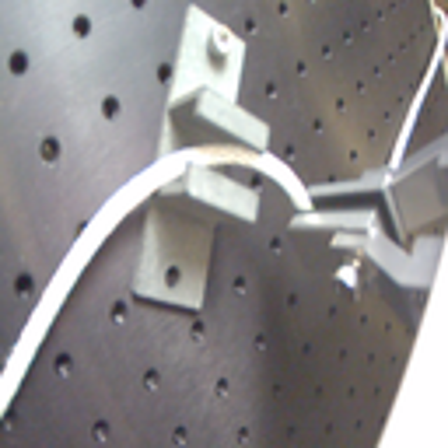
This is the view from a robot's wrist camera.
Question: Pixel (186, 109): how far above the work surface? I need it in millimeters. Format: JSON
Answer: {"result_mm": 16}

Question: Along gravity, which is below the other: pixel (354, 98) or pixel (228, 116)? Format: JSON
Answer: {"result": "pixel (354, 98)"}

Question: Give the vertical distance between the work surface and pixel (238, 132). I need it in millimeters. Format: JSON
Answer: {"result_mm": 28}

